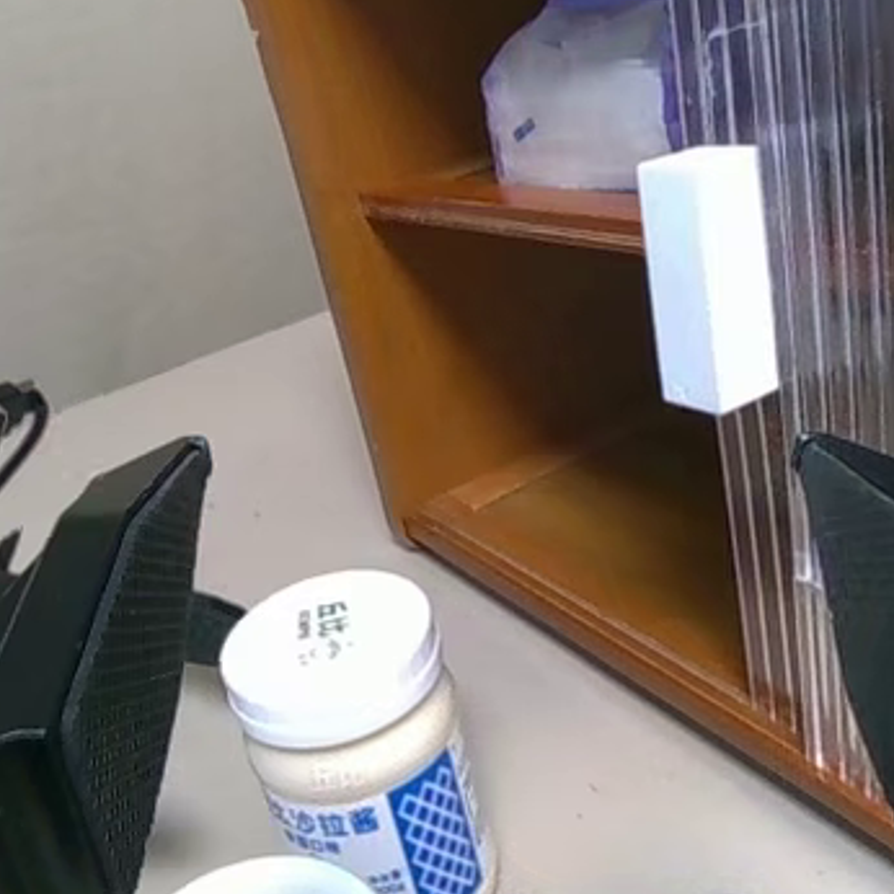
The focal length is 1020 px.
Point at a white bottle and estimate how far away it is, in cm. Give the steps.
Position in the image: (334, 673)
Edges: (262, 781), (459, 727)
Span in pixels = sqrt((459 - 262)^2 + (781 - 727)^2) = 204 px
Real span ≈ 5.1 cm
Distance from the camera = focal length * real span / span in pixels = 1020 * 5.1 / 204 = 25.5 cm
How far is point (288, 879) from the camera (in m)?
0.195
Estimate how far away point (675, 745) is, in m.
0.319
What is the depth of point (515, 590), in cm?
38.7
